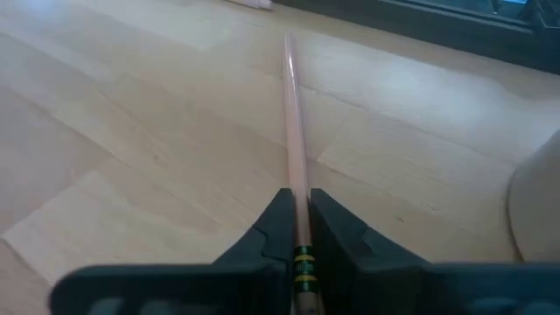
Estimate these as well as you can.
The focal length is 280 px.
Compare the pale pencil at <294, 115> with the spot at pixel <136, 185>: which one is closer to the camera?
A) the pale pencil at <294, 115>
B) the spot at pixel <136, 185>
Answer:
B) the spot at pixel <136, 185>
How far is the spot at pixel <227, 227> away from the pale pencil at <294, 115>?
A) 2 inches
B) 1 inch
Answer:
A) 2 inches
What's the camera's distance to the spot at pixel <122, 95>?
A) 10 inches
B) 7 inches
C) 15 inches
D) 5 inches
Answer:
D) 5 inches
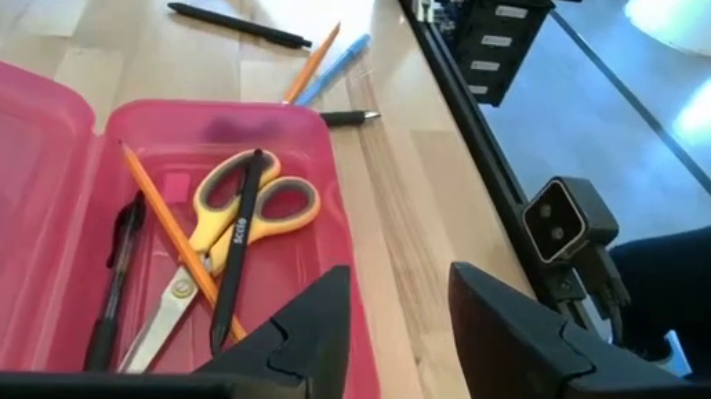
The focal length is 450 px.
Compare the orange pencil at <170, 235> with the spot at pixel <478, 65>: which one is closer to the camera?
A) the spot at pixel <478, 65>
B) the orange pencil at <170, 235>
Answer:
B) the orange pencil at <170, 235>
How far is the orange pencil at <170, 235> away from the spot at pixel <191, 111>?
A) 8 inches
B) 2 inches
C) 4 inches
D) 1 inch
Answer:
C) 4 inches
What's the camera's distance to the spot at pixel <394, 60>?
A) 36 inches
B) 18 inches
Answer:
B) 18 inches
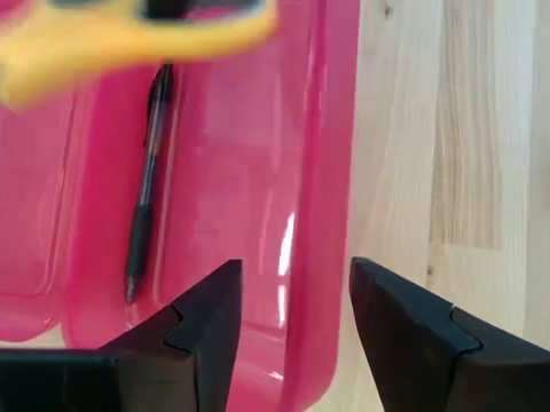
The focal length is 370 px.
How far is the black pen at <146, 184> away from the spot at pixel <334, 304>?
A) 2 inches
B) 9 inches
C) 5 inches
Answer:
C) 5 inches
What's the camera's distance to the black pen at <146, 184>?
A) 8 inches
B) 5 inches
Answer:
A) 8 inches
